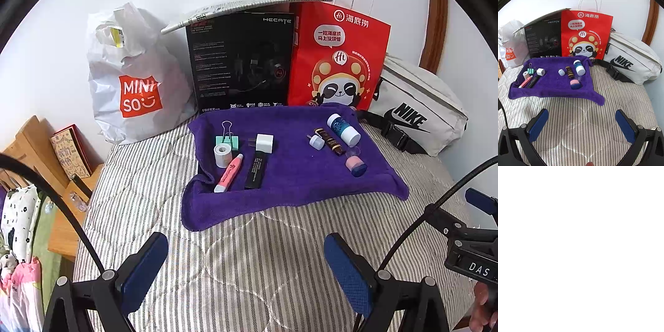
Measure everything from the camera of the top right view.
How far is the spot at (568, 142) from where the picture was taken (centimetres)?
~17.4 centimetres
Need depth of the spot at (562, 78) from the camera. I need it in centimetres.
~32.6 centimetres
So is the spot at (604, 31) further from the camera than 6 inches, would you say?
Yep
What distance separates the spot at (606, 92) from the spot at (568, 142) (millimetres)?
~227 millimetres
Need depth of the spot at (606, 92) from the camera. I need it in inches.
~11.8 inches
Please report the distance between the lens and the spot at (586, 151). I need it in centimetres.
~15.6 centimetres
